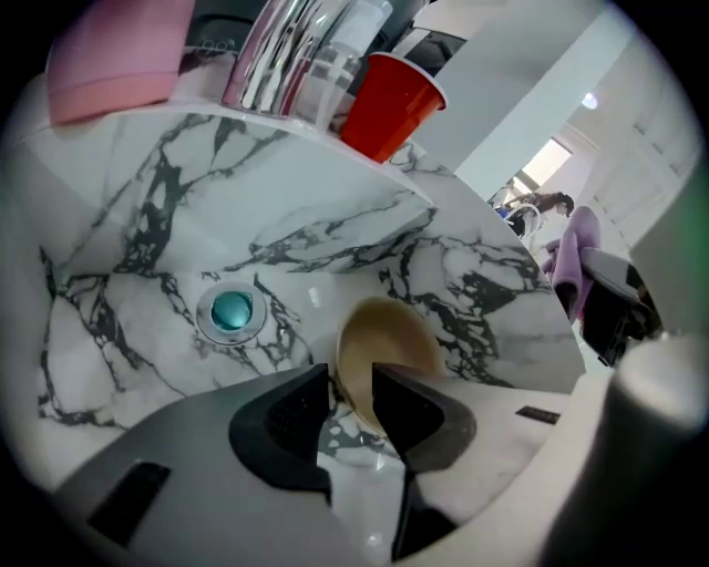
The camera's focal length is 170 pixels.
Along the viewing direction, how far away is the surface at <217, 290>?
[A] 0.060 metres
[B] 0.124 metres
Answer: B
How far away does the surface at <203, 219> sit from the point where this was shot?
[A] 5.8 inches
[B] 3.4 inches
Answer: B
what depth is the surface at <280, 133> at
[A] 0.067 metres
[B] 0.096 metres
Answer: A
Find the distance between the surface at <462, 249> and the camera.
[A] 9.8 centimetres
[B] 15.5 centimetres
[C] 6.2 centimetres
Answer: B
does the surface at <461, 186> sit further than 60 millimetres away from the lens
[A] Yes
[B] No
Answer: A
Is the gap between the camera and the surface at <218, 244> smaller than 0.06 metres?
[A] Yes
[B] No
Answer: B
